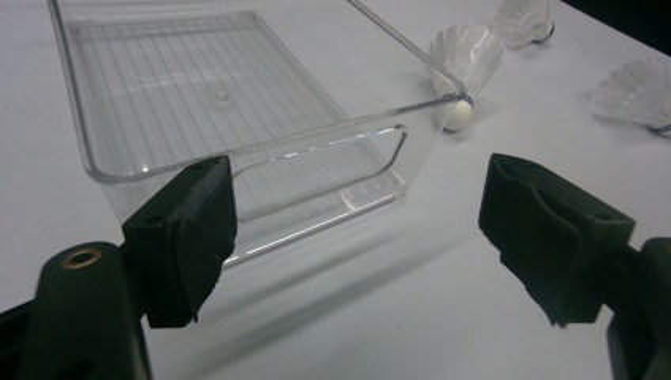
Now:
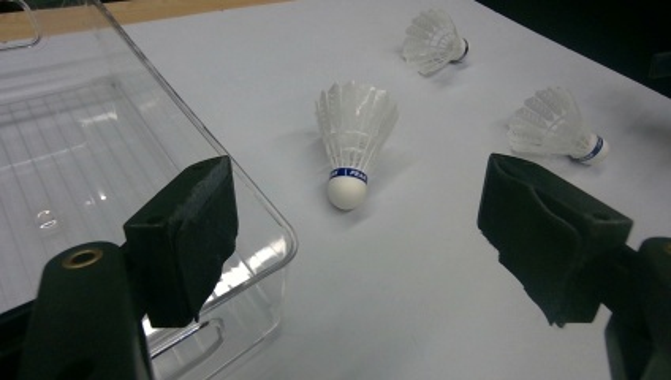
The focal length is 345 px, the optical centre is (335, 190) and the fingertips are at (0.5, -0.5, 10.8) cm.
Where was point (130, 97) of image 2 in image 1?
[271, 27]
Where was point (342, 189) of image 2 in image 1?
[453, 109]
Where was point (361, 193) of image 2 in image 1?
[468, 117]
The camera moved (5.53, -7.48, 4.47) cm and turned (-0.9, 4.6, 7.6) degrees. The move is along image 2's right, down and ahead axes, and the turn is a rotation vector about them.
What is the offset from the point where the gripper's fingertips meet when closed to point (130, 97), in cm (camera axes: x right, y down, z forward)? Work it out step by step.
Same point in image 1: (271, 27)
Lens distortion: small
Corrected for the turn = (271, 27) rotated by (0.9, -4.6, -7.6) degrees = (219, 29)
Parallax in x = 219 - 130 = 89 px
Pixels from centre = 219 - 335 = -116 px
Depth = (focal length * move right - pixels from centre * move ahead) / parallax = (345 * 5.53 - (-116) * 4.47) / 89 = (1907.85 - (-518.52)) / 89 = 2426.37 / 89 = 27.3 cm
Right of the camera ≈ -16.4 cm
Down from the camera ≈ -7.4 cm
From the fingertips = (right, down, depth) - fingertips = (-16.4, -7.4, 27.3) - (0.5, -0.5, 10.8) = (-16.9, -6.9, 16.5) cm
Between the fingers? no
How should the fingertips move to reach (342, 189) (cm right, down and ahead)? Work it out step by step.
Same point in image 1: (453, 109)
Lens distortion: small
Corrected for the turn = (453, 109) rotated by (0.9, -4.6, -7.6) degrees = (412, 92)
Parallax in y = 92 - 189 = -97 px
Pixels from centre = 92 - 190 = -98 px
Depth = (focal length * move down - pixels from centre * move ahead) / parallax = (345 * (-7.48) - (-98) * 4.47) / (-97) = (-2580.6 - (-438.06)) / (-97) = -2142.54 / (-97) = 22.1 cm
Right of the camera = (x - centre x) * depth / focal length = (342 - 335) * 22.1 / 345 = 0.4 cm
Down from the camera = (y - centre y) * depth / focal length = (189 - 190) * 22.1 / 345 = -0.1 cm
From the fingertips = (right, down, depth) - fingertips = (0.4, -0.1, 22.1) - (0.5, -0.5, 10.8) = (-0.1, 0.4, 11.3) cm
Between the fingers? no
